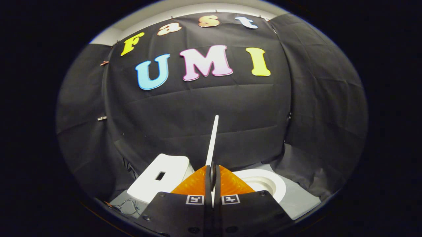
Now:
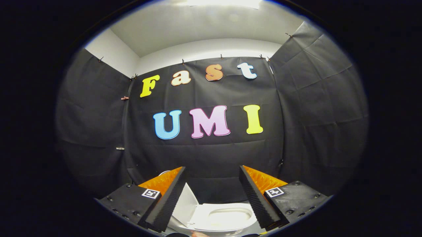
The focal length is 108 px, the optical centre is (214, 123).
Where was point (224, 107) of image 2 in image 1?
[223, 46]
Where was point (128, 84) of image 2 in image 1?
[109, 50]
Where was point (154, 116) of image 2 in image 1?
[136, 67]
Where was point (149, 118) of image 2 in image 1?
[131, 71]
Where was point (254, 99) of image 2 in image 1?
[257, 44]
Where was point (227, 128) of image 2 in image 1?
[229, 67]
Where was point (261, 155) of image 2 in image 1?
[270, 103]
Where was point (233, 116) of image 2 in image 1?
[234, 55]
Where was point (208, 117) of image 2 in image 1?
[204, 56]
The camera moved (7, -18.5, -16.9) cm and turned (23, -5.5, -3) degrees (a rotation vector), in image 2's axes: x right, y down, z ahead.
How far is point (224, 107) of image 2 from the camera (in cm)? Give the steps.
Same point in image 1: (223, 46)
Lens distortion: too large to triangulate
Depth by eye ≈ 97.3 cm
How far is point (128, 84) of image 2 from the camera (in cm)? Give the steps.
Same point in image 1: (109, 50)
Lens distortion: too large to triangulate
Depth by eye ≈ 118.0 cm
